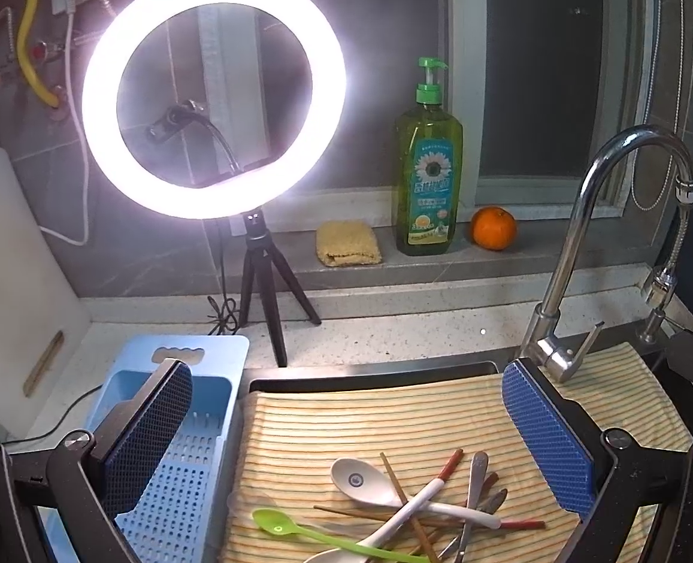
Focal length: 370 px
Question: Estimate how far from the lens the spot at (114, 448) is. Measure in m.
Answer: Approximately 0.067 metres.

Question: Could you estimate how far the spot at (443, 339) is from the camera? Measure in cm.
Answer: Approximately 52.3 centimetres.

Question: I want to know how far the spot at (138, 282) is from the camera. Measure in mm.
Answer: It's roughly 527 millimetres from the lens.

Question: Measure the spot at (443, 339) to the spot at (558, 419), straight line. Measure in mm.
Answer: The distance is about 457 millimetres.

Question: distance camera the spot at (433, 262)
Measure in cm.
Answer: Looks like 53.3 centimetres.

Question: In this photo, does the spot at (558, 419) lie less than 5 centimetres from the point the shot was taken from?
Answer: Nope.

